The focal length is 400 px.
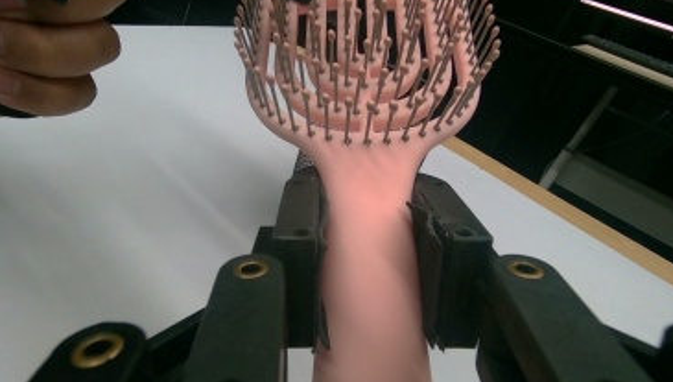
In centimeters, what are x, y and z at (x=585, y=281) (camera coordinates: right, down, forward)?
(19.4, 7.0, 31.7)

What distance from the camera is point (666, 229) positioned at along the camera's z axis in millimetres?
1444

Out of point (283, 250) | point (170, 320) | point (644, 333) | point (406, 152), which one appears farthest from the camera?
point (644, 333)

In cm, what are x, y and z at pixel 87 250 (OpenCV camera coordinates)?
(-12.7, 3.0, 20.2)

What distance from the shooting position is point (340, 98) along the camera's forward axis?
0.095 metres

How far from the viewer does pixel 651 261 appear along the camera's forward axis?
1.358 ft

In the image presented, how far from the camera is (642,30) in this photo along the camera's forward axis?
1287mm

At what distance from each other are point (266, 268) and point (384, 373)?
0.032 metres

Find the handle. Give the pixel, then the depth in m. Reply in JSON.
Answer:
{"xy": [369, 262], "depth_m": 0.086}

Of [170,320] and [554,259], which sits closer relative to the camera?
[170,320]

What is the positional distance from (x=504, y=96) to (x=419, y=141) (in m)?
1.676

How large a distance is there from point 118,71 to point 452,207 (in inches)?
14.95

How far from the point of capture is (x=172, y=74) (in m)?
0.393

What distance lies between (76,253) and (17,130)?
0.401 feet

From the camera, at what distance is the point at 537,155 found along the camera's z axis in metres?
1.603

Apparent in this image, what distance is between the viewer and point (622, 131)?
4.904 feet

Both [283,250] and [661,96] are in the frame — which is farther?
[661,96]

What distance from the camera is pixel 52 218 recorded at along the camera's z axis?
21.1 centimetres
